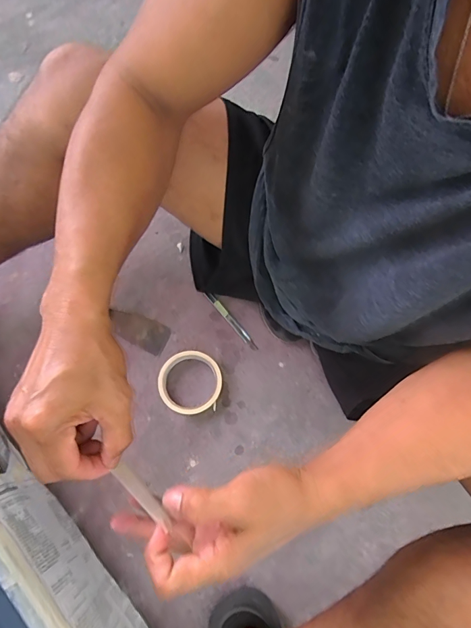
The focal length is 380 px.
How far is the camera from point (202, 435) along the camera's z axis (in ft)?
1.855

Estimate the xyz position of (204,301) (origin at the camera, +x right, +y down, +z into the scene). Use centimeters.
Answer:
(-5.2, -2.1, 63.1)

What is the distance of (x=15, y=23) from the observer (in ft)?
2.588

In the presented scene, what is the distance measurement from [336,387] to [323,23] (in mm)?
439

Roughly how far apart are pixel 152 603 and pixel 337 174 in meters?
0.558

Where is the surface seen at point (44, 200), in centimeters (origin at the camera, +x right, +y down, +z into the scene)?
(-24.3, -14.5, 48.0)

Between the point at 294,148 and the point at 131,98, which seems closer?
the point at 131,98

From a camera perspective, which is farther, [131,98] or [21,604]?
[21,604]

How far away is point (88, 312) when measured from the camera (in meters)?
0.290

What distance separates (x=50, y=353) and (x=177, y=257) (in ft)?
1.260

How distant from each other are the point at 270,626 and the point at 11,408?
430 millimetres

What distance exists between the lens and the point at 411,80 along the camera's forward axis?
20.8 centimetres

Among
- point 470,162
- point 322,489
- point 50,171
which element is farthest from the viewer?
point 50,171

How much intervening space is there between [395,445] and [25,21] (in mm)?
1034

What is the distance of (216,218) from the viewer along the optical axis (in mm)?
482

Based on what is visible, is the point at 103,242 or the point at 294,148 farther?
the point at 294,148

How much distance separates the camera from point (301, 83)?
266mm

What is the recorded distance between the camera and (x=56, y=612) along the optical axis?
13.21 inches

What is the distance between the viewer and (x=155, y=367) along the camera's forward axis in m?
0.586

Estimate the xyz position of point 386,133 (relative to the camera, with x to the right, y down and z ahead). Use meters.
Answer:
(0.096, -0.115, 0.240)

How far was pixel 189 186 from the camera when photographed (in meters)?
0.466

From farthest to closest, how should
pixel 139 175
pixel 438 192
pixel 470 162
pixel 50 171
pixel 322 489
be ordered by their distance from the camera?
1. pixel 50 171
2. pixel 139 175
3. pixel 322 489
4. pixel 438 192
5. pixel 470 162

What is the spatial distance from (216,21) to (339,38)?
8.3 centimetres
